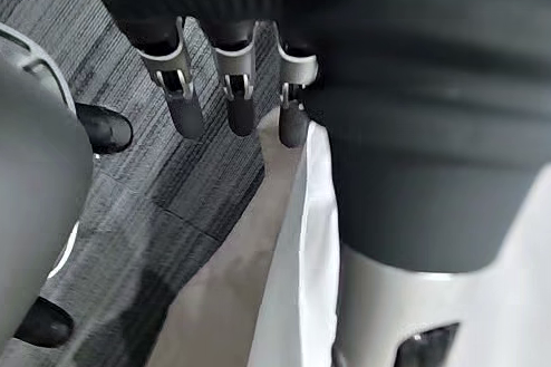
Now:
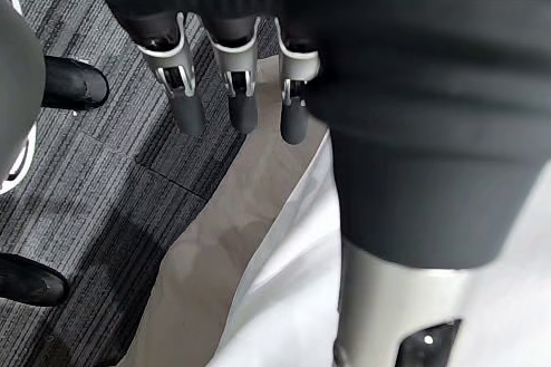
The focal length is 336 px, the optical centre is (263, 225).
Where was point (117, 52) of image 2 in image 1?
[144, 100]
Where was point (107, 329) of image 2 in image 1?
out of view
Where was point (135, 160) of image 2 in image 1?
[153, 201]
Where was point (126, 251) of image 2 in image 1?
[136, 292]
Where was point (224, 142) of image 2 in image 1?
[242, 184]
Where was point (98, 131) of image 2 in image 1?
[120, 172]
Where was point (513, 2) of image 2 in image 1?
on the gripper
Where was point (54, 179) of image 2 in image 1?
hidden
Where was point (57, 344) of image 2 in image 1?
out of view
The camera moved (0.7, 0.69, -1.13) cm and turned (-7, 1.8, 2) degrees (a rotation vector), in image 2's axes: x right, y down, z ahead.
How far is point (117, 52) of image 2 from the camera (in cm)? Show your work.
In image 1: (144, 100)
Lens distortion: small
Without the rotation = (144, 100) rotated by (7, -1.8, -2) degrees = (120, 54)
Disparity in x = 120 − 117 = 3 px, too small to triangulate
Depth by eye ≈ 57.5 cm
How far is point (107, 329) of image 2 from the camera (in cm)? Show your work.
In image 1: out of view, so can't triangulate
Depth by eye ≈ 65.4 cm
